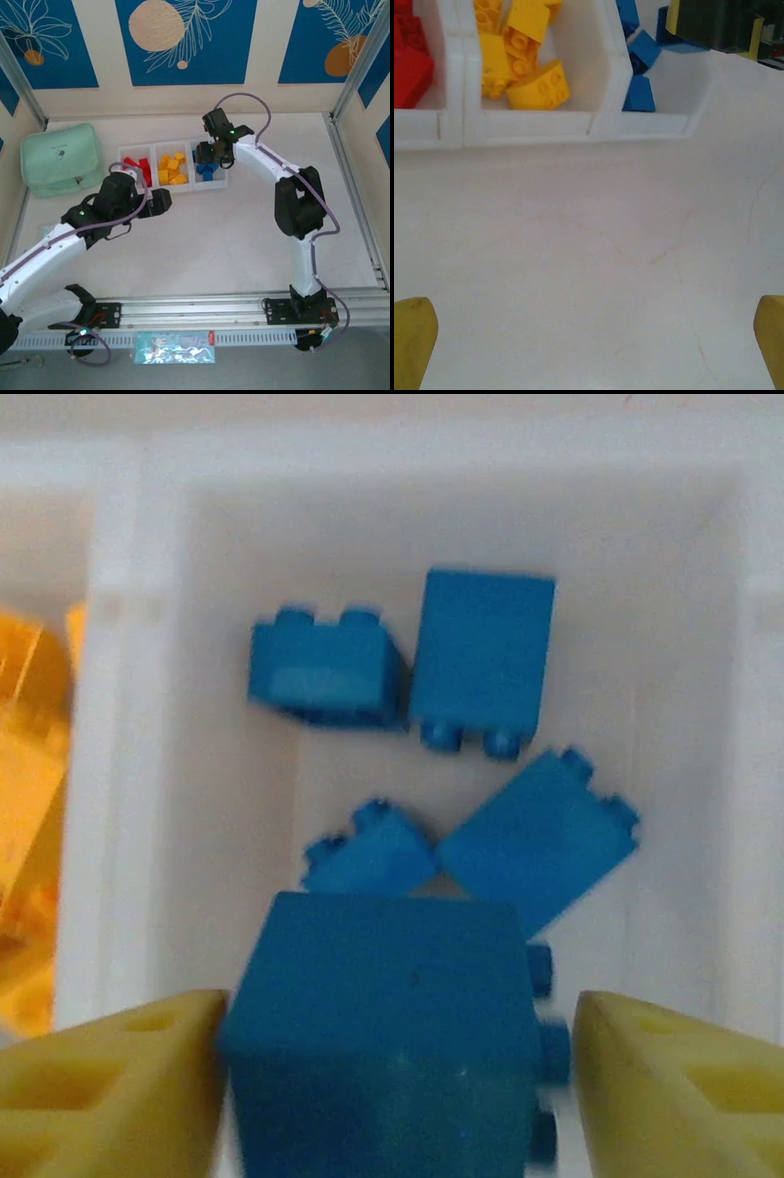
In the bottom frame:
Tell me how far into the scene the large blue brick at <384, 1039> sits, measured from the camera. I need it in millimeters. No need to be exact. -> From the viewpoint of this photo, the large blue brick at <384, 1039> is 75 millimeters away.
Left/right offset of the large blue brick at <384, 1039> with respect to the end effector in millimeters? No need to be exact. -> The left-right offset of the large blue brick at <384, 1039> with respect to the end effector is 3 millimeters left.
